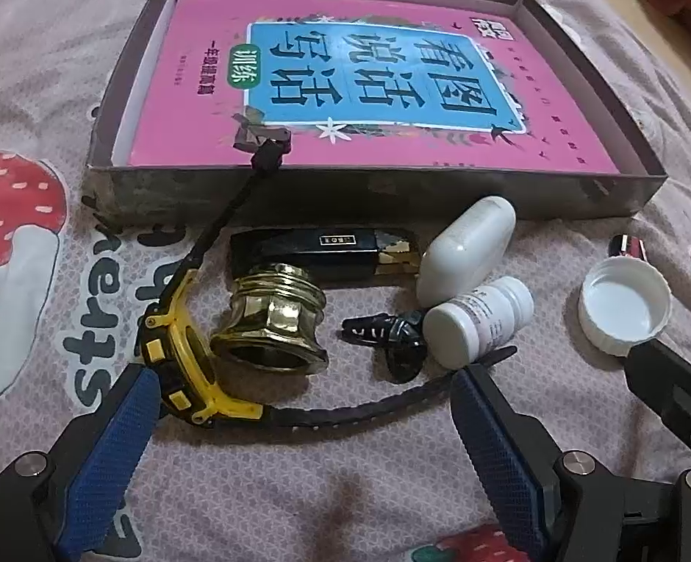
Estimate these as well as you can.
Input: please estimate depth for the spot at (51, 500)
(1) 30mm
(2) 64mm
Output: 2
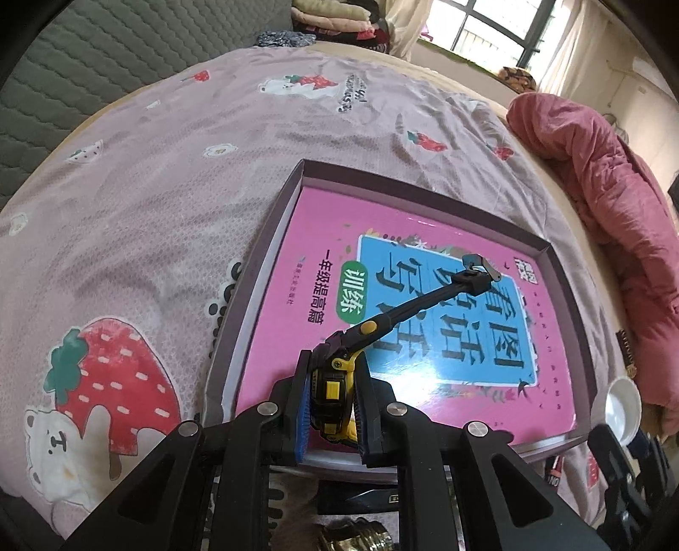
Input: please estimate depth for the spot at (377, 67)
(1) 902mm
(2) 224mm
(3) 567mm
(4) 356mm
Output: 3
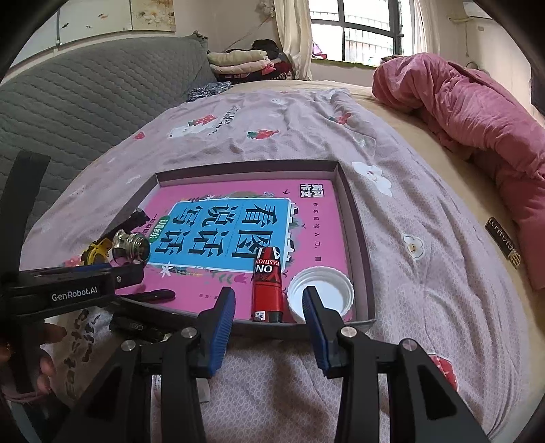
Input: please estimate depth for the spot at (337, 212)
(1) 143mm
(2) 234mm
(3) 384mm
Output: 2
